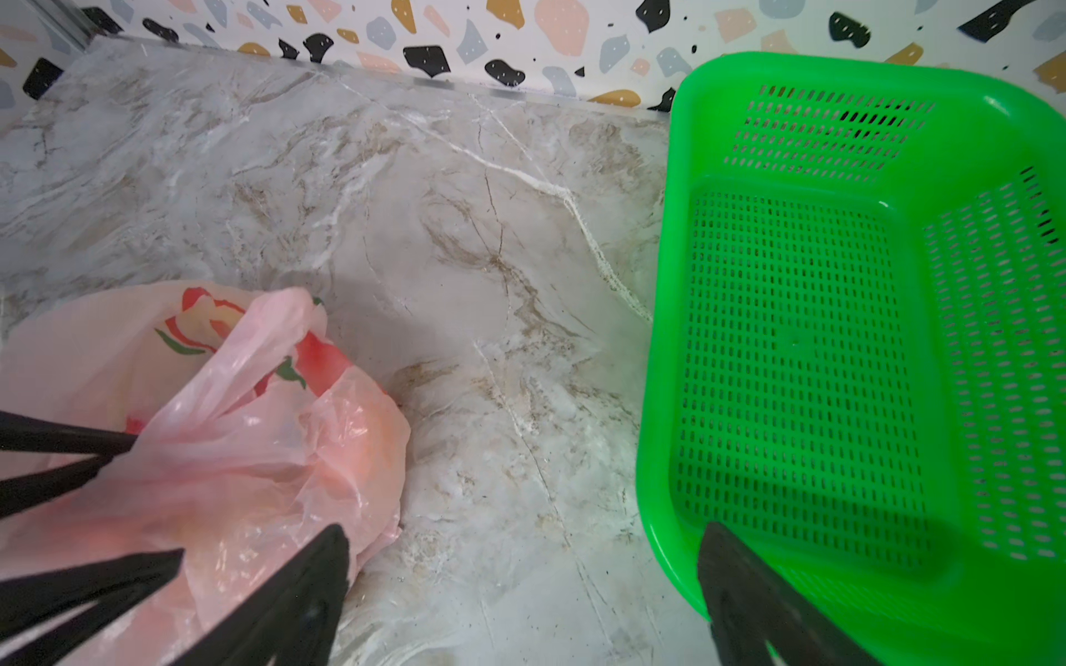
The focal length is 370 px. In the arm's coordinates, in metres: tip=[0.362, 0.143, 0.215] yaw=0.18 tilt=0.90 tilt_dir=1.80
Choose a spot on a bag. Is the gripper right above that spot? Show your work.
Bag: pixel (268, 454)
Where the gripper would land: (544, 525)
Error right in the image ~ -0.151 m
Error up in the image ~ 0.034 m
Image right, in the arm's axes = (cos(yaw), sin(yaw)) = (cos(0.18), sin(0.18)) = (0.984, 0.179)
Image up, in the arm's axes = (-sin(yaw), cos(yaw)) = (-0.179, 0.984)
Move = error right * image right + error up * image up = -0.151 * (0.984, 0.179) + 0.034 * (-0.179, 0.984) = (-0.155, 0.006) m
New position = tip + move = (0.362, 0.143) + (-0.155, 0.006) = (0.207, 0.149) m
Distance to move = sqrt((-0.155)**2 + 0.006**2) = 0.155 m
Lined up (within 0.02 m)? 0.155 >= 0.02, so no
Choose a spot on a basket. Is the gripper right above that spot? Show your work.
Basket: pixel (853, 424)
Where the gripper would land: (544, 525)
Error right in the image ~ 0.234 m
Error up in the image ~ 0.065 m
Image right, in the arm's axes = (cos(yaw), sin(yaw)) = (cos(0.18), sin(0.18)) = (0.984, 0.179)
Image up, in the arm's axes = (-sin(yaw), cos(yaw)) = (-0.179, 0.984)
Move = error right * image right + error up * image up = 0.234 * (0.984, 0.179) + 0.065 * (-0.179, 0.984) = (0.219, 0.106) m
New position = tip + move = (0.362, 0.143) + (0.219, 0.106) = (0.581, 0.249) m
Distance to move = sqrt(0.219**2 + 0.106**2) = 0.243 m
Lined up (within 0.02 m)? 0.243 >= 0.02, so no
